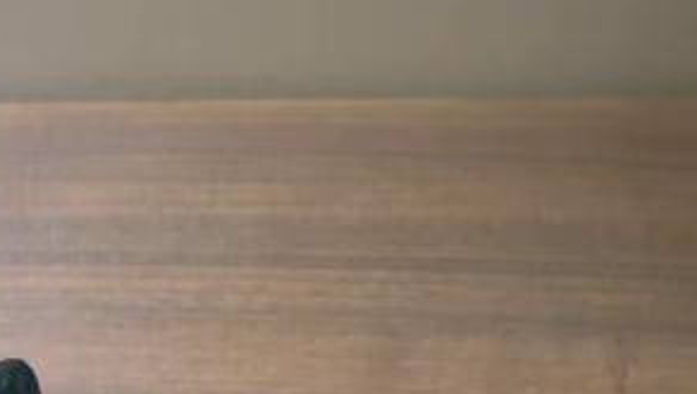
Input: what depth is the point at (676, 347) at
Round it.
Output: Somewhere near 36 cm.
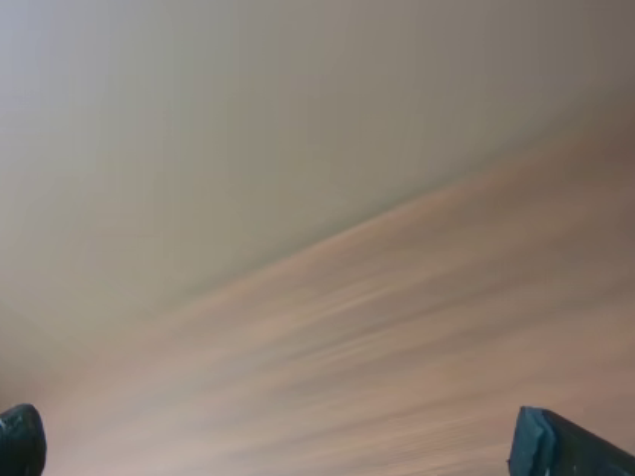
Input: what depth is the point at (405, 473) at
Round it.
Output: Somewhere near 30 cm.
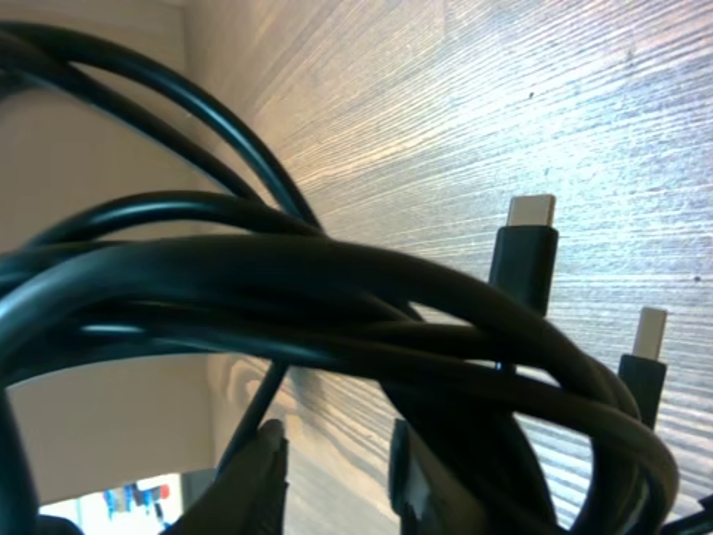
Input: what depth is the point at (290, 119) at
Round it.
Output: Somewhere near 48 cm.
